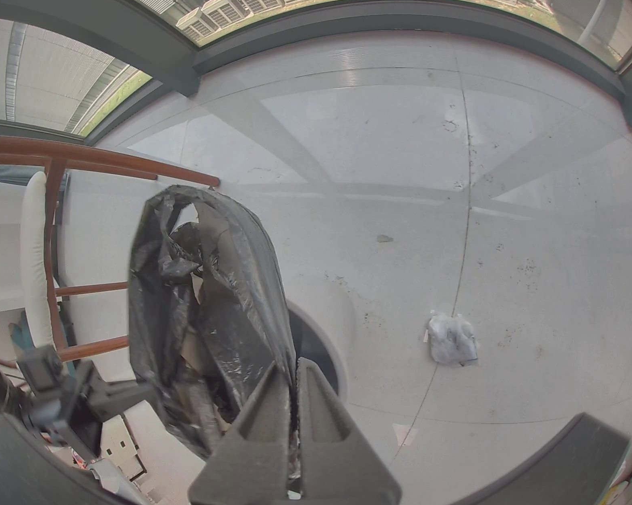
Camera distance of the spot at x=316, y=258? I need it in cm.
45.3 cm.

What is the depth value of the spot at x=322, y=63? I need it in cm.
42.6 cm.

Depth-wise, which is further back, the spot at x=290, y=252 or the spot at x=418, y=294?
The spot at x=290, y=252.

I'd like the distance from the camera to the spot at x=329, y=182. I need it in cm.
43.9 cm.

